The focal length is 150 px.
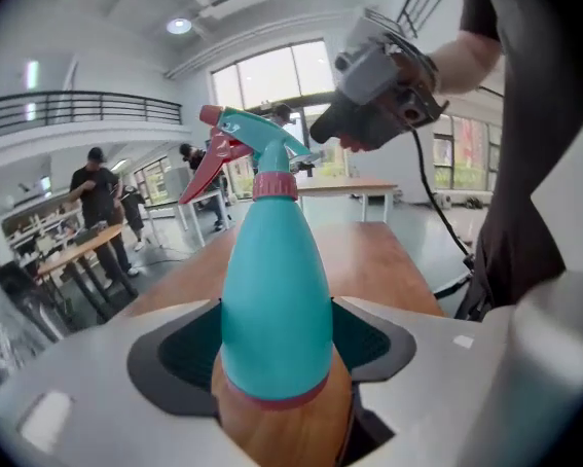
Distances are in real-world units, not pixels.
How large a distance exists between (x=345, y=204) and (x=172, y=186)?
526.8cm

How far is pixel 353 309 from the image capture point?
0.070 meters

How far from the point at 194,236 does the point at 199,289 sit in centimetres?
265.6

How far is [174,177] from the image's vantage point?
3.937 metres

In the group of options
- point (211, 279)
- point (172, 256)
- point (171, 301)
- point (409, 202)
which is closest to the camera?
point (171, 301)

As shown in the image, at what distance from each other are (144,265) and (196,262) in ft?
7.078

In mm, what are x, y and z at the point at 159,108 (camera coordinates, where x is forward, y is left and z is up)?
(2627, 3594, 3457)

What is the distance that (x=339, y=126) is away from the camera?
0.144 m

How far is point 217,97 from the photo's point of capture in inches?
130.31

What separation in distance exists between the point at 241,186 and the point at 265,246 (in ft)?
16.747

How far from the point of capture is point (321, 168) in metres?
3.883

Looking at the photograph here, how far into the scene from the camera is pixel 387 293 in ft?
0.790

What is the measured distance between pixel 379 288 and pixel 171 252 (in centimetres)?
259.4

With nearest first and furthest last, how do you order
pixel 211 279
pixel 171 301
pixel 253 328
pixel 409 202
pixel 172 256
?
1. pixel 253 328
2. pixel 171 301
3. pixel 211 279
4. pixel 172 256
5. pixel 409 202

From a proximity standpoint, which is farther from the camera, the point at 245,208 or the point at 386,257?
the point at 245,208

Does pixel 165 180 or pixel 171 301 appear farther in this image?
pixel 165 180

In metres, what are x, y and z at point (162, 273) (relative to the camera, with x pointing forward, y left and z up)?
(1.462, 1.496, -0.494)

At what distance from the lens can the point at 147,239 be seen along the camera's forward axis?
8.188 feet

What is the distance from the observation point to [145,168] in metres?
4.124

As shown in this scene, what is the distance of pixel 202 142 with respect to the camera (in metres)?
3.719

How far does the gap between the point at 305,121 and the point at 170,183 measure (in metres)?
4.607

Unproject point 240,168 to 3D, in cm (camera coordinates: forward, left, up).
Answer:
(441.5, 158.4, 203.7)

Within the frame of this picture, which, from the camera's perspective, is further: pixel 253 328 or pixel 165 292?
pixel 165 292
